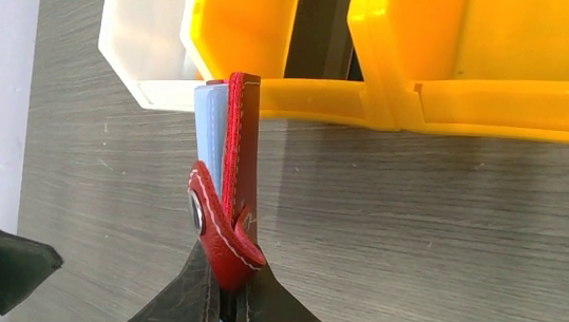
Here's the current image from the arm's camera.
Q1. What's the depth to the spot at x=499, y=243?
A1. 23.0 cm.

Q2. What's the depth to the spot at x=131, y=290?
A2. 42.7 cm.

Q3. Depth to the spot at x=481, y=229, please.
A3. 23.6 cm.

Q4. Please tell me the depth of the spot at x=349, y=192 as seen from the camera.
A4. 28.6 cm.

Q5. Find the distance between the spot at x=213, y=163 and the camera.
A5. 12.1 cm.

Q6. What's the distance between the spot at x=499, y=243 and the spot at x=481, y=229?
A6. 1.0 cm.

